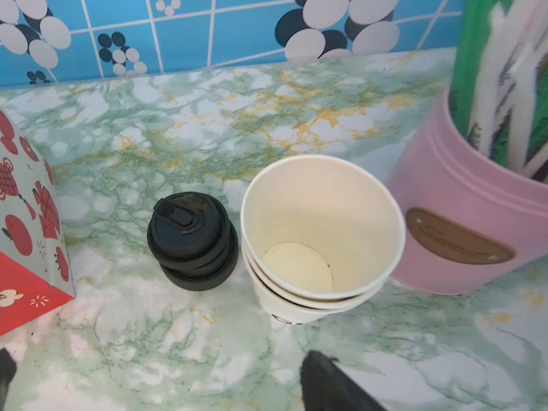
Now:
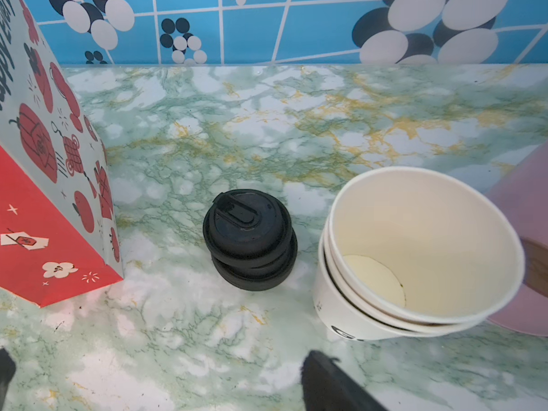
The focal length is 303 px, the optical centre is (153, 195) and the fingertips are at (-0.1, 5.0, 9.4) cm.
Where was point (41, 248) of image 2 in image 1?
out of view
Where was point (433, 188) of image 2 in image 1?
[327, 171]
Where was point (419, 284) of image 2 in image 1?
[340, 262]
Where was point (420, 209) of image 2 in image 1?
[327, 192]
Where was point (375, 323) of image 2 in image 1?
[294, 307]
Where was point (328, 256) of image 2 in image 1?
[245, 249]
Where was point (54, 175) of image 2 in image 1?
out of view
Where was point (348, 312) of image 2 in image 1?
[273, 299]
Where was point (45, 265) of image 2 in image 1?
out of view
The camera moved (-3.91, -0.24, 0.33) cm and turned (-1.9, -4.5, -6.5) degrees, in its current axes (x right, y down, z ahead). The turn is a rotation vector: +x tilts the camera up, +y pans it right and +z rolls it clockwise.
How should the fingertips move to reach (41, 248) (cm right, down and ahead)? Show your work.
Same point in image 1: out of view, so can't triangulate
Estimated depth ≈ 27.6 cm
Right of the camera ≈ -10.3 cm
Down from the camera ≈ 4.6 cm
Offset = (right, down, depth) - fingertips = (-10.3, 4.6, 27.6) - (-0.1, 5.0, 9.4) = (-10.2, -0.4, 18.2) cm
Between the fingers? no
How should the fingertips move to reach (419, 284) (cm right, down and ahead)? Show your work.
Same point in image 1: (340, 262)
Lens distortion: small
Corrected for the turn = (340, 262) rotated by (1.9, 4.5, 6.5) degrees = (364, 278)
Shift in x = 364 - 419 = -55 px
Pixels from centre = 364 - 153 = 211 px
Depth = (focal length · move right - pixels from centre · move ahead) / shift = (303 · (-3.91) - 211 · 0.33) / (-55) = (-1184.73 - 69.63) / (-55) = -1254.36 / (-55) = 22.8 cm
Right of the camera ≈ 20.0 cm
Down from the camera ≈ 6.3 cm
Offset = (right, down, depth) - fingertips = (20.0, 6.3, 22.8) - (-0.1, 5.0, 9.4) = (20.1, 1.3, 13.4) cm
Between the fingers? no
